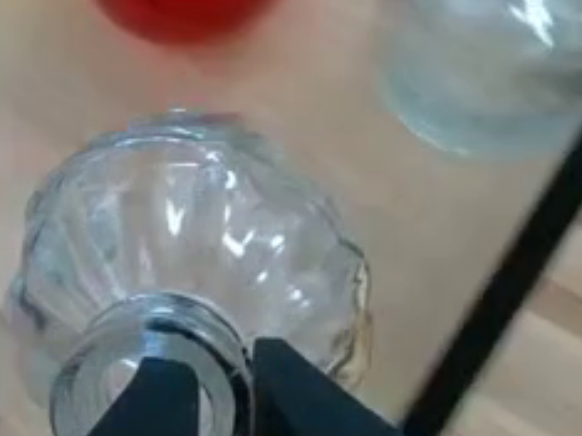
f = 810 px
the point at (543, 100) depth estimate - 20.7 cm
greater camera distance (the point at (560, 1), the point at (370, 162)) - The point at (370, 162)
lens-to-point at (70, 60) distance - 26.5 cm
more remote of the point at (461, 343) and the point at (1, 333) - The point at (1, 333)
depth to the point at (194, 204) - 12.1 cm
